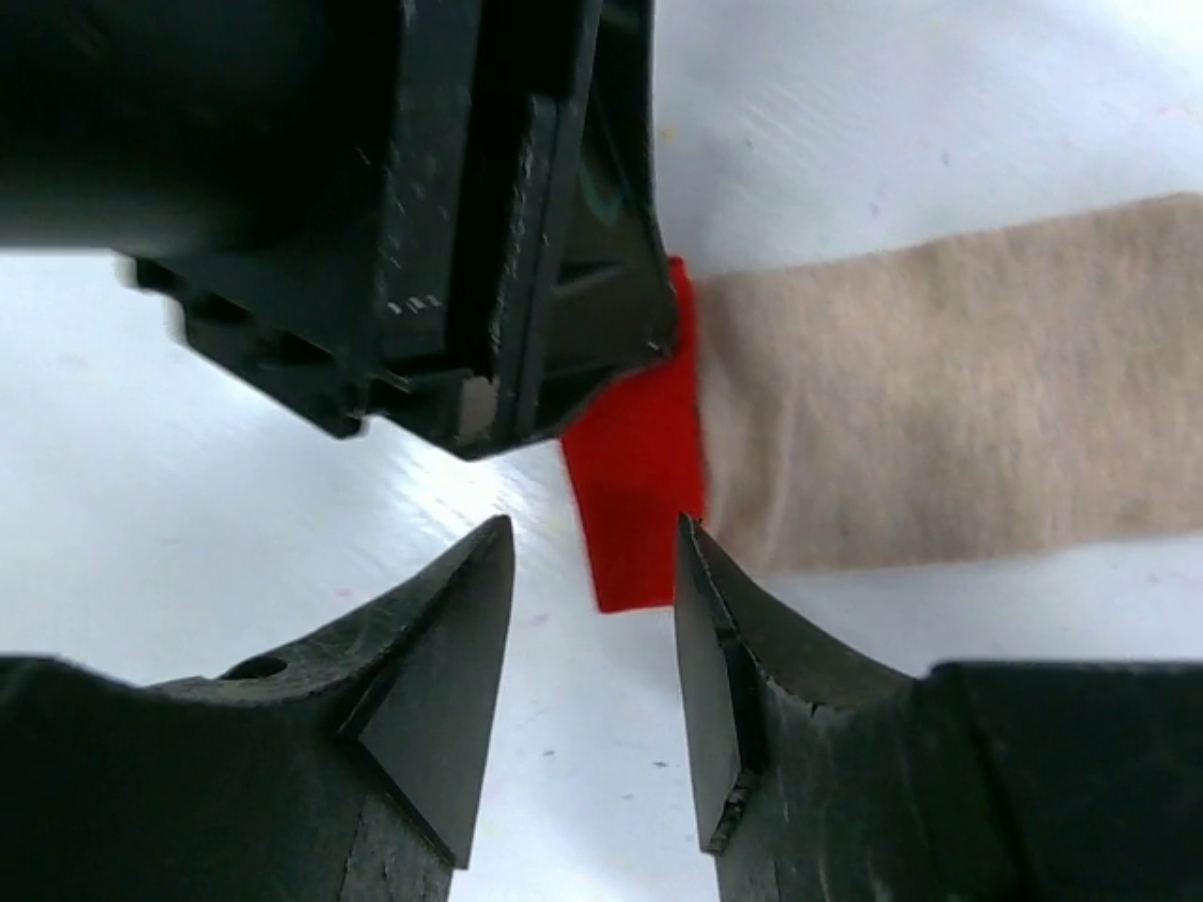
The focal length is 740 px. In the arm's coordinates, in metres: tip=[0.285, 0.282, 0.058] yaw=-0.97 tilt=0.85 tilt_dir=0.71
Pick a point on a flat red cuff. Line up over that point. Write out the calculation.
Flat red cuff: pixel (636, 470)
Where the gripper would land: (621, 511)
Gap right in the picture ≈ 0.004 m
Gap up in the picture ≈ 0.011 m
Picture right, in the arm's axes = (cos(yaw), sin(yaw)) = (cos(-0.97), sin(-0.97)) = (0.565, -0.825)
Picture up, in the arm's axes = (-sin(yaw), cos(yaw)) = (0.825, 0.565)
Move = gap right * picture right + gap up * picture up = 0.004 * (0.565, -0.825) + 0.011 * (0.825, 0.565) = (0.011, 0.003) m
Goal = tip + move = (0.285, 0.282) + (0.011, 0.003) = (0.296, 0.285) m
Length of the move = sqrt(0.011^2 + 0.003^2) = 0.011 m
Lined up to begin with (within 0.02 m)? 0.011 < 0.02, so yes
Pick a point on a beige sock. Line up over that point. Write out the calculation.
Beige sock: pixel (940, 404)
Where the gripper would land: (621, 511)
Gap right in the picture ≈ 0.082 m
Gap up in the picture ≈ 0.028 m
Picture right, in the arm's axes = (cos(yaw), sin(yaw)) = (cos(-0.97), sin(-0.97)) = (0.565, -0.825)
Picture up, in the arm's axes = (-sin(yaw), cos(yaw)) = (0.825, 0.565)
Move = gap right * picture right + gap up * picture up = 0.082 * (0.565, -0.825) + 0.028 * (0.825, 0.565) = (0.069, -0.052) m
Goal = tip + move = (0.285, 0.282) + (0.069, -0.052) = (0.354, 0.230) m
Length of the move = sqrt(0.069^2 + (-0.052)^2) = 0.086 m
Lined up to begin with (within 0.02 m)? 0.086 >= 0.02, so no
